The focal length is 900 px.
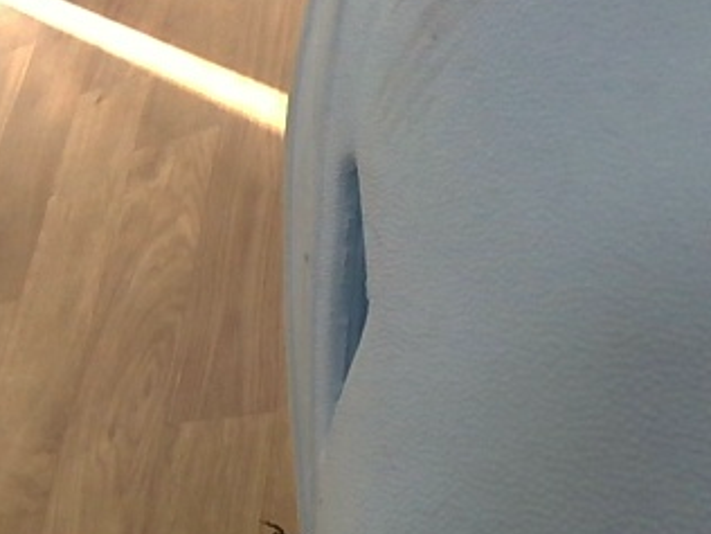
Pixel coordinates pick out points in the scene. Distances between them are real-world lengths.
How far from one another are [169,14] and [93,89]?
123 mm

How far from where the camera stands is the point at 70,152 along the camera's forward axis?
1001 millimetres

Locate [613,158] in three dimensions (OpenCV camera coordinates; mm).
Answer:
(19, -8, 70)

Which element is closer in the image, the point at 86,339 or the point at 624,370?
the point at 624,370

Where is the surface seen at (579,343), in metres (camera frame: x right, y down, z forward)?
(0.016, 0.006, 0.066)

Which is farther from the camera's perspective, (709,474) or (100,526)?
(100,526)

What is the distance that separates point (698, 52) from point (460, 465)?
35 millimetres

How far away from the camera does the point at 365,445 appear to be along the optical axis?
7.7 centimetres

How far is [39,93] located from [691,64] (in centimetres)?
111.4

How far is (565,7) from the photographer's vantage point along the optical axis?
3.05 inches

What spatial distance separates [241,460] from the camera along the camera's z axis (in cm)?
67.6

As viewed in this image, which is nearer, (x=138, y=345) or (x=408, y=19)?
(x=408, y=19)

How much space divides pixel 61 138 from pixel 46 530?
484 millimetres

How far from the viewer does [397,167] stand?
8.4cm

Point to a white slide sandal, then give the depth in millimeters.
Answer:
[649, 323], 65 millimeters

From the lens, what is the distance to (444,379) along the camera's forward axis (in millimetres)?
71

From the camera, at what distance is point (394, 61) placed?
89 millimetres

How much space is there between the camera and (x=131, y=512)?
69.4 centimetres
